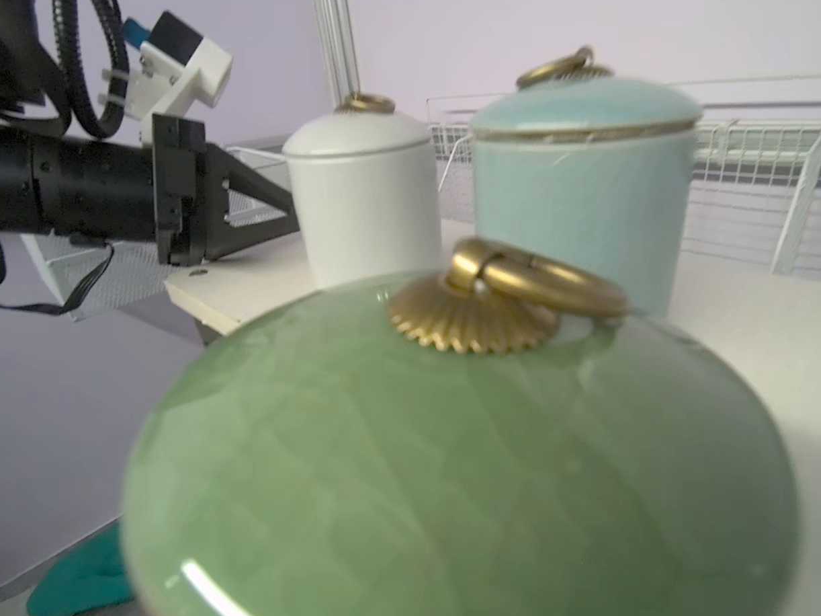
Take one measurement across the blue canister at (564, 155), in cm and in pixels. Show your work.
True size ≈ 7.9 cm
Endpoints: (476, 113), (684, 213)
Size in pixels = √((684 - 476)² + (213 - 113)²) = 231 px
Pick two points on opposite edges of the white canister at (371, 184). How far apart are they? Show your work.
True size ≈ 7.0 cm
Endpoints: (294, 199), (436, 173)
Size in pixels = √((436 - 294)² + (199 - 173)²) = 144 px
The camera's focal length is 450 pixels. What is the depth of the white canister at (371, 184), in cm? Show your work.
Distance = focal length · true size / size in pixels = 450 · 7.0 / 144 = 21.9 cm
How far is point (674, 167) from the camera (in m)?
0.15
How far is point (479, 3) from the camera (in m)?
0.52
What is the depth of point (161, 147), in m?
0.25
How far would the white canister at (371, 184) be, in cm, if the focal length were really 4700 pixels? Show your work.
Distance = focal length · true size / size in pixels = 4700 · 7.0 / 144 = 228.5 cm
